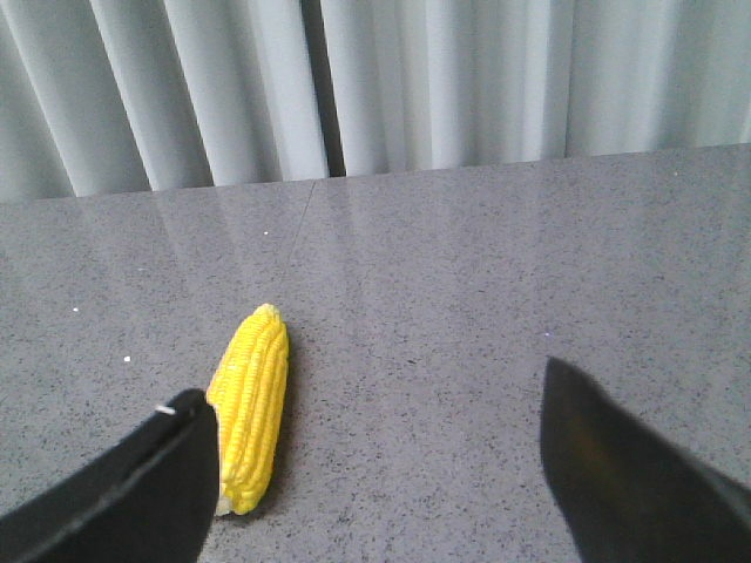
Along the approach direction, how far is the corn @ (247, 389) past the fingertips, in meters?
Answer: The corn @ (247, 389) is 0.213 m ahead.
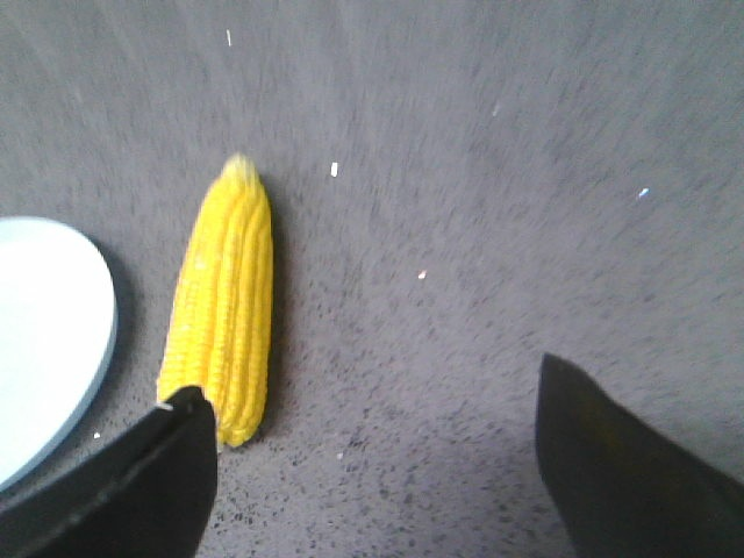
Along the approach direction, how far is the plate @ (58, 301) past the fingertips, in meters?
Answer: The plate @ (58, 301) is 0.223 m ahead.
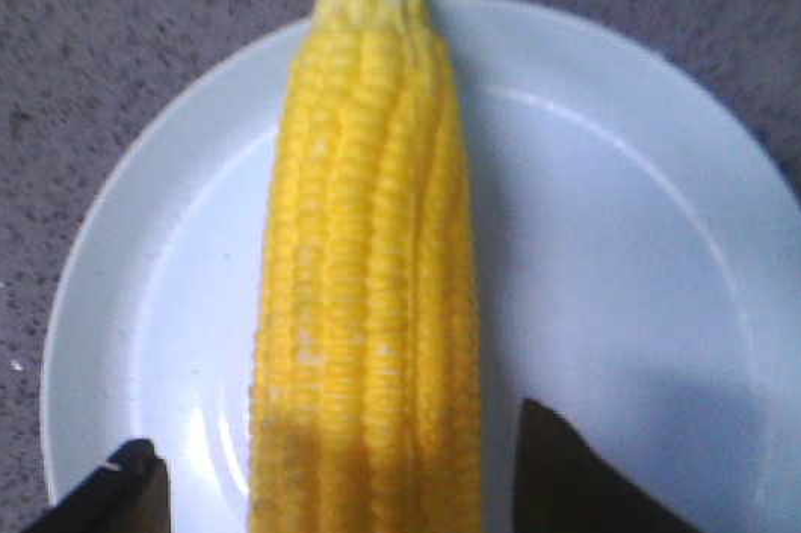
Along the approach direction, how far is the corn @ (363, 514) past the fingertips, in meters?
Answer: The corn @ (363, 514) is 0.011 m ahead.
